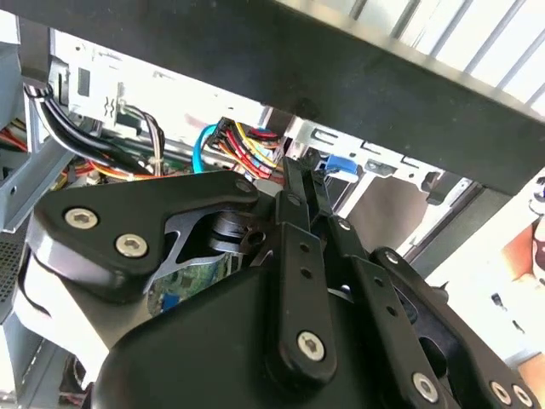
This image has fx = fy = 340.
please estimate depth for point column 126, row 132 Estimated at 32.1 centimetres.
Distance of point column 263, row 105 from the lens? I'd estimate 13.8 centimetres.
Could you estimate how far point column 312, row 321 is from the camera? Roughly 7.0 centimetres.
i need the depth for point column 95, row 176 Estimated at 32.7 centimetres.
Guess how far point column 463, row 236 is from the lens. Approximately 18.7 centimetres.
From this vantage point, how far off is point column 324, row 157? Roughly 17.6 centimetres.
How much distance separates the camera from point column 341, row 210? Roughly 19.8 centimetres from the viewpoint.
